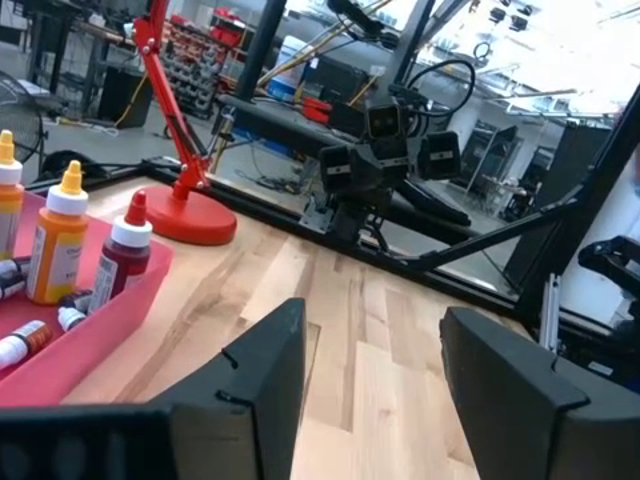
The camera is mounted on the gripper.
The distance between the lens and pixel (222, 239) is 49.1 cm.
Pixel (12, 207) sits 31.7 cm from the camera.
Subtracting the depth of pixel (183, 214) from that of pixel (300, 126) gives 30.6 cm.
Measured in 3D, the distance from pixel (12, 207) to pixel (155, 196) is 19.5 cm.
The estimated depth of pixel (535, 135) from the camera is 278.6 cm.
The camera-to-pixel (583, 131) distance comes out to 222.7 cm.
